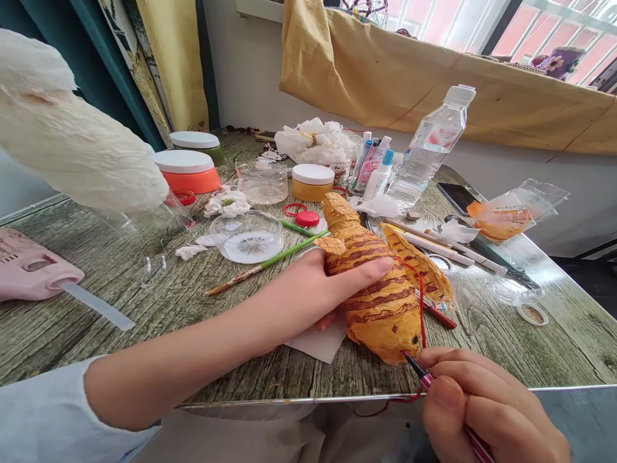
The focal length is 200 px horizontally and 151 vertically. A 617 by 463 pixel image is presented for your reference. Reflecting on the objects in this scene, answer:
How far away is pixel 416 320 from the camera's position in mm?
138

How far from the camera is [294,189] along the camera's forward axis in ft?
1.112

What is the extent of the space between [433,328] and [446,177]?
1.711ft

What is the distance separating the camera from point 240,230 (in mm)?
280

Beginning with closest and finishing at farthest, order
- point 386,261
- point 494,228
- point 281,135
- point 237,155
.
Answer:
1. point 386,261
2. point 494,228
3. point 281,135
4. point 237,155

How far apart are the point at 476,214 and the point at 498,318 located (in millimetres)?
196

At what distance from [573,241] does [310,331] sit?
170.6 cm

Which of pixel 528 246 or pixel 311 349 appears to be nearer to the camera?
pixel 311 349

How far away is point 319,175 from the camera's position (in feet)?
1.043

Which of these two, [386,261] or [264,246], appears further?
[264,246]

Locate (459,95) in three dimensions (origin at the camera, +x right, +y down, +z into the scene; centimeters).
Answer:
(17.2, -21.0, 20.1)

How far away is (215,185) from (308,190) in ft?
0.444

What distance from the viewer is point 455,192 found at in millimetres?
401

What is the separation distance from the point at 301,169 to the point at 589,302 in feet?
1.553

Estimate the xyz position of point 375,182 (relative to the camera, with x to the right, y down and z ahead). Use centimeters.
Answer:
(10.8, -10.6, 31.2)

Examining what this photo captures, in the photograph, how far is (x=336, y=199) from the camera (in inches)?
7.76

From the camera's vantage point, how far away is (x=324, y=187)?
0.331 metres

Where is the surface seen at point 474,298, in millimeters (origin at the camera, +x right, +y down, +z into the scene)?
(189, 103, 198)

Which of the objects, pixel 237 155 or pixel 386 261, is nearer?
pixel 386 261

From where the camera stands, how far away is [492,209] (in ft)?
0.837

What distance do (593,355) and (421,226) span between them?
26.1cm

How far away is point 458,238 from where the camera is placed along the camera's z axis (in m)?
0.255

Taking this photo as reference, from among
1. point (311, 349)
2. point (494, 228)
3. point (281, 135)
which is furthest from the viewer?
point (281, 135)
